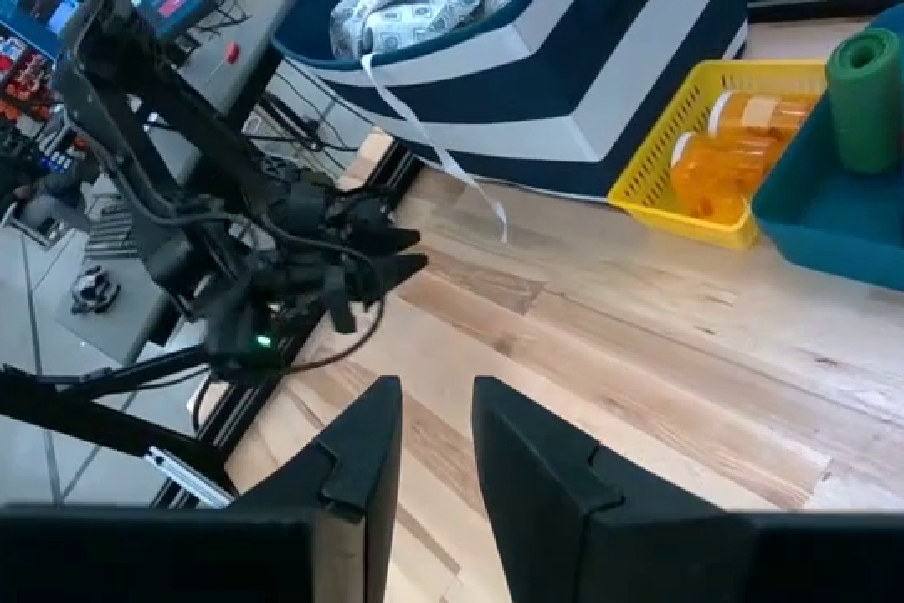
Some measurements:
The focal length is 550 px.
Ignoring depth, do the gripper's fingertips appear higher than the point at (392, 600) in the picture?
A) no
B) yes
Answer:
B
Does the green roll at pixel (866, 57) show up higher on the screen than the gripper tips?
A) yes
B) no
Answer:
A
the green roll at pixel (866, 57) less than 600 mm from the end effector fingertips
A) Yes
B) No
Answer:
A
